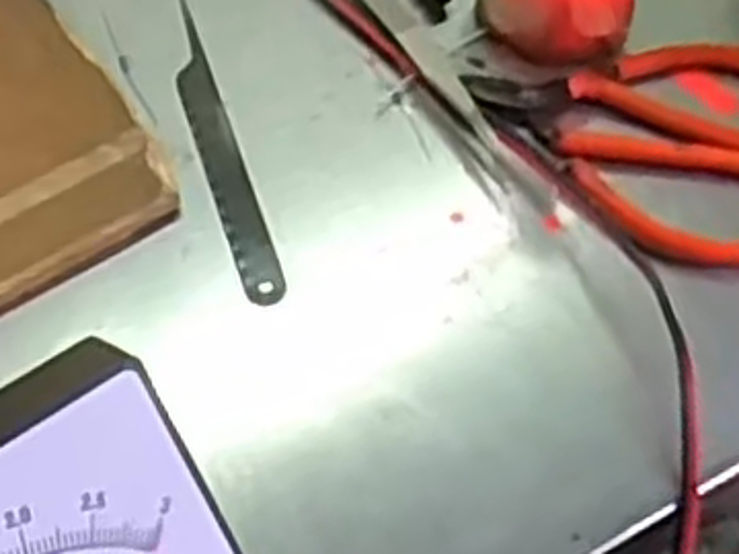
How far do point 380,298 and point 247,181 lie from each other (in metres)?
0.056

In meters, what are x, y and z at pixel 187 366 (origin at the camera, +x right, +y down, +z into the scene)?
(-0.048, 0.024, 0.337)

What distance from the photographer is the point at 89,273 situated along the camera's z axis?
1.157ft

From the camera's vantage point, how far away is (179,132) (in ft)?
1.253

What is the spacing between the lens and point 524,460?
1.064ft

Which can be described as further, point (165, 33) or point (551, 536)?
point (165, 33)

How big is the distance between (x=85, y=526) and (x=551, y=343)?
0.496ft

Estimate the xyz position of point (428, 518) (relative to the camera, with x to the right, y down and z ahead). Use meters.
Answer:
(0.014, 0.059, 0.315)

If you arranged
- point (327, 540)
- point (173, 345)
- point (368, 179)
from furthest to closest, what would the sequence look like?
point (368, 179)
point (173, 345)
point (327, 540)

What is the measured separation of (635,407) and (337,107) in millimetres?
129

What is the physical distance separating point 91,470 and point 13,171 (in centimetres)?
15.8

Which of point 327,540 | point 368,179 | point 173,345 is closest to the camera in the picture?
point 327,540

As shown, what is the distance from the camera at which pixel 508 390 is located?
33.3 centimetres

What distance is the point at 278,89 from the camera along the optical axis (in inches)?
15.52

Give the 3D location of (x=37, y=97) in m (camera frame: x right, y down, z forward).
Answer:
(-0.100, -0.054, 0.378)

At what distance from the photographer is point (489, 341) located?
0.341 meters

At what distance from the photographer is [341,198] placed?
14.69 inches

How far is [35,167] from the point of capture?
0.365 meters

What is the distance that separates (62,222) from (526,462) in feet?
0.467

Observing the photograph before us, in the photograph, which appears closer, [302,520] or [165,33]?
[302,520]

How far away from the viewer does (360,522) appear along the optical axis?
313mm

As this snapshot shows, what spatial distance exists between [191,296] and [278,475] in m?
0.060
